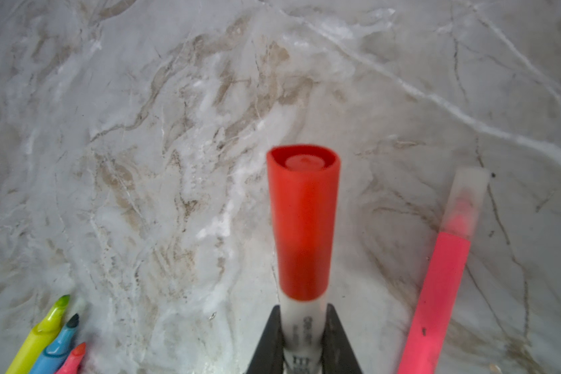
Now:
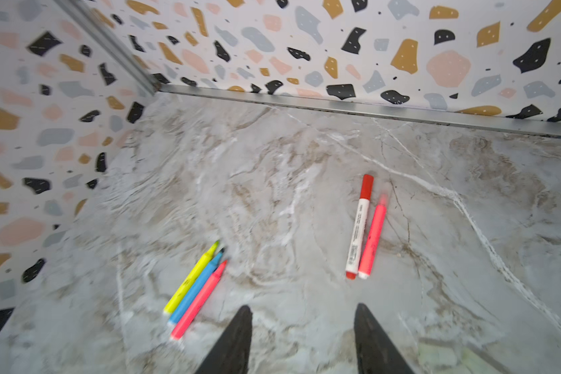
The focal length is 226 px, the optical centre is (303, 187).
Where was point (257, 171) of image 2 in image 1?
[147, 126]
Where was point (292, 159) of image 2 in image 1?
[224, 94]
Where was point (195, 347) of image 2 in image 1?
out of view
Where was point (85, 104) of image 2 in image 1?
out of view
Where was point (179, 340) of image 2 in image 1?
out of view
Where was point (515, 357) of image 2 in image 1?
out of view
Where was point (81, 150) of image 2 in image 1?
out of view
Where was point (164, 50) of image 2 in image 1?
out of view
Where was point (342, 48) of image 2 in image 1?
out of view
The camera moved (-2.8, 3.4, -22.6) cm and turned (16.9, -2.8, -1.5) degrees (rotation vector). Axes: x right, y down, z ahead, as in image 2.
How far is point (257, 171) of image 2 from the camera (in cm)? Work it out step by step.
Same point in image 1: (147, 126)
Lens distortion: small
Without the rotation = (147, 126) rotated by (-16.9, 2.8, 1.5) degrees = (169, 191)
Shift in x = 169 - 257 = -88 px
Pixels from centre = 169 - 303 = -134 px
Depth = (focal length * move right - pixels from centre * move ahead) / shift = (226 * (-2.8) - (-134) * (-22.6)) / (-88) = (-632.8 - 3028.4) / (-88) = -3661.2 / (-88) = 41.6 cm
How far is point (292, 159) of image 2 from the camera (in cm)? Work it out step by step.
Same point in image 1: (224, 94)
Lens distortion: small
Without the rotation = (224, 94) rotated by (-16.9, 2.8, 1.5) degrees = (243, 164)
Shift in x = 243 - 292 = -49 px
Pixels from centre = 243 - 303 = -60 px
Depth = (focal length * move right - pixels from centre * move ahead) / shift = (226 * (-2.8) - (-60) * (-22.6)) / (-49) = (-632.8 - 1356) / (-49) = -1988.8 / (-49) = 40.6 cm
